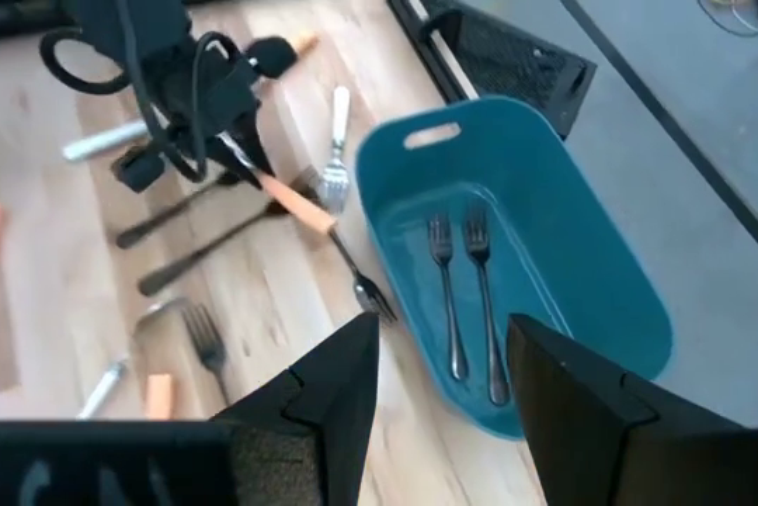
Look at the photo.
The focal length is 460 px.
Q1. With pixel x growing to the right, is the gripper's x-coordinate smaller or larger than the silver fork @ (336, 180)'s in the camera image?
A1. Larger.

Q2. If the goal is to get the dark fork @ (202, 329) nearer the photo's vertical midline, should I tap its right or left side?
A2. Left.

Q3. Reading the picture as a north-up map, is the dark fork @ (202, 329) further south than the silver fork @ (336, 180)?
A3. Yes.

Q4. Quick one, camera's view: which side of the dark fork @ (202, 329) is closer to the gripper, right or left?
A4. Right.

